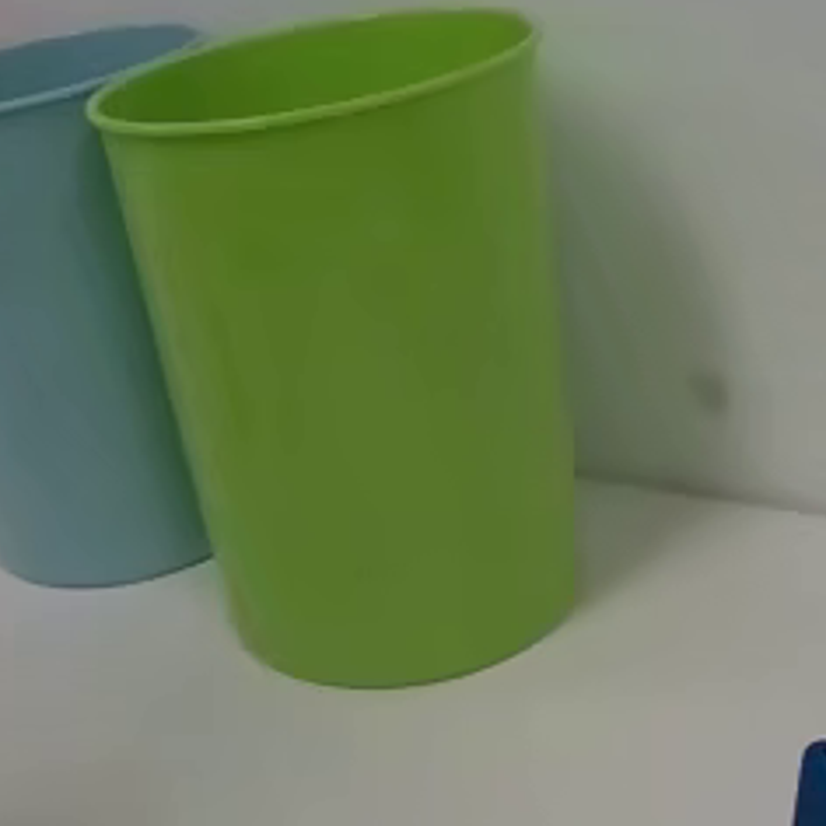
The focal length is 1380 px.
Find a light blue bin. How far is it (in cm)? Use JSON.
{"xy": [12, 246], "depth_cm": 55.8}
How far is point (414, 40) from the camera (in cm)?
54.2
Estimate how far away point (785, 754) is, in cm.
44.9
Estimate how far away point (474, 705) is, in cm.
50.1
